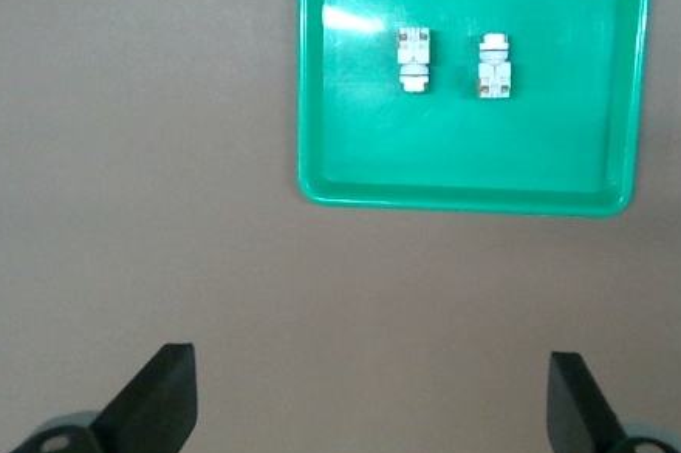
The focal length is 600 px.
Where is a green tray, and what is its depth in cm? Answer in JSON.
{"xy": [548, 149], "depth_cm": 61.8}
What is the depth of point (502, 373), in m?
0.66
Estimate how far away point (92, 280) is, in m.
0.67
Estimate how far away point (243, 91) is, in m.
0.62
